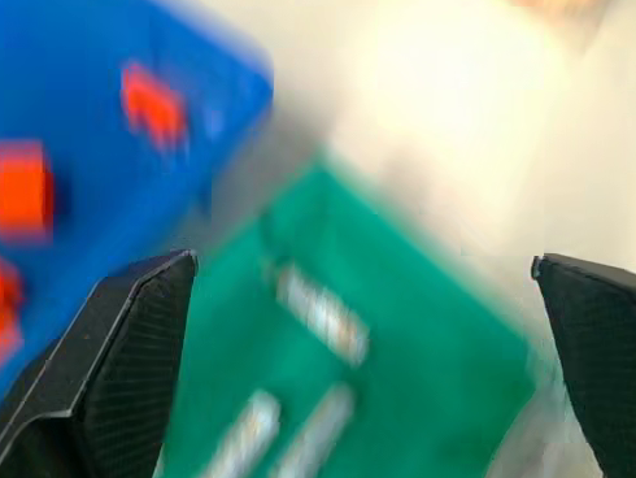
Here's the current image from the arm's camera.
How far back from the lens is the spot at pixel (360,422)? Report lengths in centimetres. 22 cm
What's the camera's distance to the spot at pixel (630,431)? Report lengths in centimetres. 7 cm
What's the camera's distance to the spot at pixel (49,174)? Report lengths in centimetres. 22 cm
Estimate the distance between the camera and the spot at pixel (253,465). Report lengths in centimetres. 20 cm
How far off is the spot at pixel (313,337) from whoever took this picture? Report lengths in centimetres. 23 cm
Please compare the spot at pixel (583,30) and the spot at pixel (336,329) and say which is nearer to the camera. the spot at pixel (336,329)
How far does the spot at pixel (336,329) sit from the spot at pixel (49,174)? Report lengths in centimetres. 14 cm
